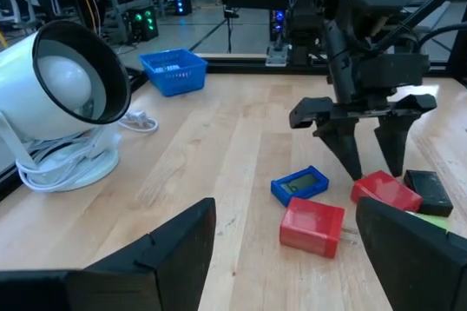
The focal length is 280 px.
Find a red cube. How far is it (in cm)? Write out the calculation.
Position in the image: (313, 219)
Opposite edges: (282, 220), (340, 234)
Size in pixels = sqrt((340 - 282)^2 + (234 - 220)^2) = 60 px
True size ≈ 5.3 cm
Distance from the camera = focal length * true size / size in pixels = 280 * 5.3 / 60 = 24.7 cm
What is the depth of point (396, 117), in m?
0.34
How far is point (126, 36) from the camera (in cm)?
443.3
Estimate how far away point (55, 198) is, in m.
0.34
